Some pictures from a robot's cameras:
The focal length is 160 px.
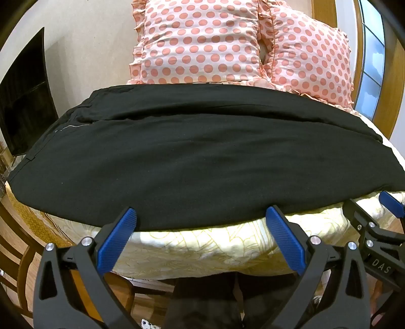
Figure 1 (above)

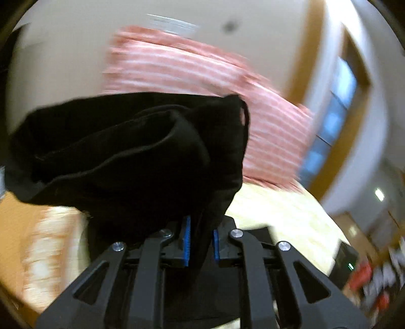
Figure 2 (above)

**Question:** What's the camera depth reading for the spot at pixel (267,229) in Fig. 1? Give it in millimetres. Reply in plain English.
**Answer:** Estimated at 101 millimeters.

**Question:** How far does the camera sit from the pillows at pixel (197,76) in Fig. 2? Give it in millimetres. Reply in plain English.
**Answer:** The pillows at pixel (197,76) in Fig. 2 sits about 423 millimeters away.

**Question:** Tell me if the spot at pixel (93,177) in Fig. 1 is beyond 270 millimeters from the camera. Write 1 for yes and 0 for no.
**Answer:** 0

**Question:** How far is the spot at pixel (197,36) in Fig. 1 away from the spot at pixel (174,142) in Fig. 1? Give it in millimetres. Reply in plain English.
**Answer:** Just about 422 millimeters.

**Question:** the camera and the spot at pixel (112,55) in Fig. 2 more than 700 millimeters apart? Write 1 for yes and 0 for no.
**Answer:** 0

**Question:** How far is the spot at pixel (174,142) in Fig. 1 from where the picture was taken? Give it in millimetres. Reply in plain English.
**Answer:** Depth: 170 millimeters.

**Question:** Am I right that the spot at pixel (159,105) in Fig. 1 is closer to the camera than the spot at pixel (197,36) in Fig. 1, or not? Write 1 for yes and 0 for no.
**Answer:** 1

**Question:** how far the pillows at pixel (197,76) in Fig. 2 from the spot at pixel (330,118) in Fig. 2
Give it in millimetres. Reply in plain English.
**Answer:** They're about 1588 millimeters apart.

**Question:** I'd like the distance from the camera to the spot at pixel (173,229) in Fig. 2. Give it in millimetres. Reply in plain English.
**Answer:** 81 millimeters.

